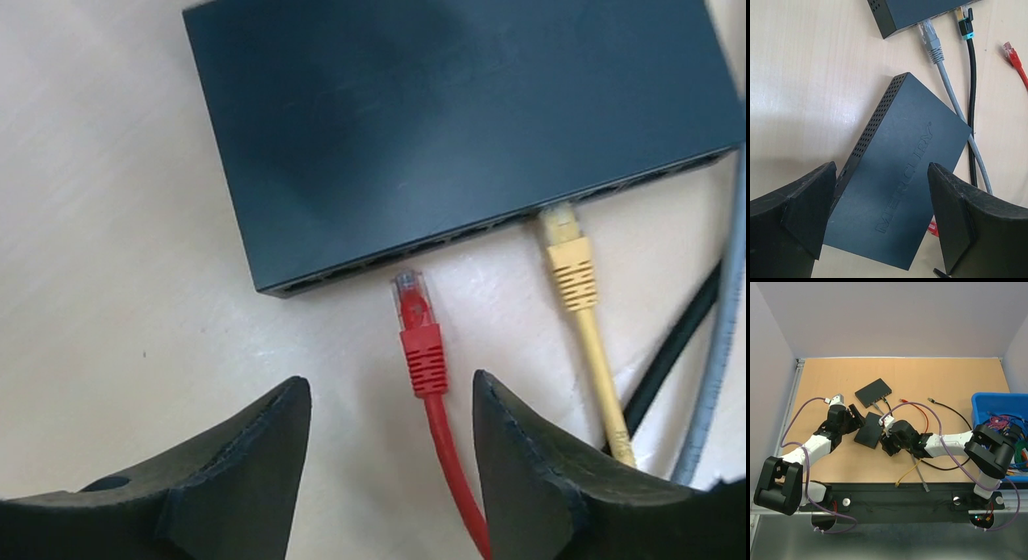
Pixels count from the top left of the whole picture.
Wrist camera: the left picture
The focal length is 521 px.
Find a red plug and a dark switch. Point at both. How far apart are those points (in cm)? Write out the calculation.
Red plug: pixel (418, 330), depth ≈ 17.6 cm
Dark switch: pixel (458, 119), depth ≈ 16.3 cm
Gap across the image ≈ 6.8 cm
Depth gap = 17.6 - 16.3 = 1.3 cm
Total distance = √(gap across the image² + depth gap²) = √(6.8² + 1.3²) = 6.9 cm
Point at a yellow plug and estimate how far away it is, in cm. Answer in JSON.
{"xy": [563, 242], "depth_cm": 17.1}
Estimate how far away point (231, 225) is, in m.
0.191
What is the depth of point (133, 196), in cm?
19.5
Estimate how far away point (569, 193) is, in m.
0.160
